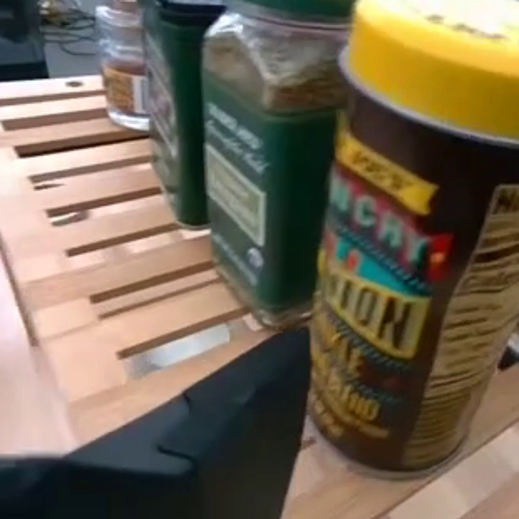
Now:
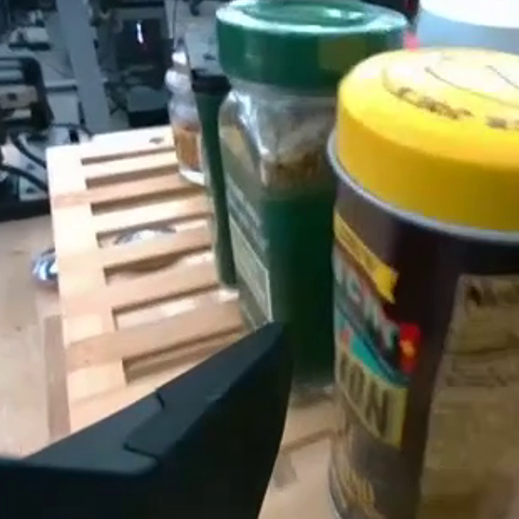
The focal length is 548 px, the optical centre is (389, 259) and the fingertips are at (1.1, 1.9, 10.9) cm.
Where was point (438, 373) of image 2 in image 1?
[459, 281]
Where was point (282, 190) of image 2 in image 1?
[285, 112]
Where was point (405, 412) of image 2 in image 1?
[424, 322]
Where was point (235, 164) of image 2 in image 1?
[223, 92]
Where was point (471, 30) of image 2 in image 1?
out of view
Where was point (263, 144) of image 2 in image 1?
[266, 68]
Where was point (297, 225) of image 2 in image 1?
[296, 150]
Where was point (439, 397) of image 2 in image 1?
[454, 304]
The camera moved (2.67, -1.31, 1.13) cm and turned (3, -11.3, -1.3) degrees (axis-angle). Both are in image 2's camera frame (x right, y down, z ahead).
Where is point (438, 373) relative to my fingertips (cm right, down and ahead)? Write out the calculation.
Same point in image 1: (459, 281)
Lens distortion: small
With the camera's turn undone = (459, 281) rotated by (-3, 11.3, 1.3) degrees = (573, 315)
Parallax in x = 573 - 438 = 135 px
Pixels from centre = 573 - 389 = 184 px
Depth = (focal length * move right - pixels from centre * move ahead) / parallax = (548 * 2.67 - 184 * 1.13) / 135 = (1463.16 - 207.92) / 135 = 1255.24 / 135 = 9.3 cm
Right of the camera = (x - centre x) * depth / focal length = (438 - 389) * 9.3 / 548 = 0.8 cm
Down from the camera = (y - centre y) * depth / focal length = (373 - 259) * 9.3 / 548 = 1.9 cm
From the fingertips = (right, down, depth) - fingertips = (0.8, 1.9, 9.3) - (1.1, 1.9, 10.9) = (-0.3, 0.0, -1.6) cm
Between the fingers? yes
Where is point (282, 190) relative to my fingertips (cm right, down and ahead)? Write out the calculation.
Same point in image 1: (285, 112)
Lens distortion: small
With the camera's turn undone = (285, 112) rotated by (-3, 11.3, 1.3) degrees = (398, 144)
Parallax in x = 398 - 282 = 116 px
Pixels from centre = 398 - 389 = 9 px
Depth = (focal length * move right - pixels from centre * move ahead) / parallax = (548 * 2.67 - 9 * 1.13) / 116 = (1463.16 - 10.17) / 116 = 1452.99 / 116 = 12.5 cm
Right of the camera = (x - centre x) * depth / focal length = (282 - 389) * 12.5 / 548 = -2.4 cm
Down from the camera = (y - centre y) * depth / focal length = (190 - 259) * 12.5 / 548 = -1.6 cm
From the fingertips = (right, down, depth) - fingertips = (-2.4, -1.6, 12.5) - (1.1, 1.9, 10.9) = (-3.5, -3.5, 1.6) cm
Between the fingers? no
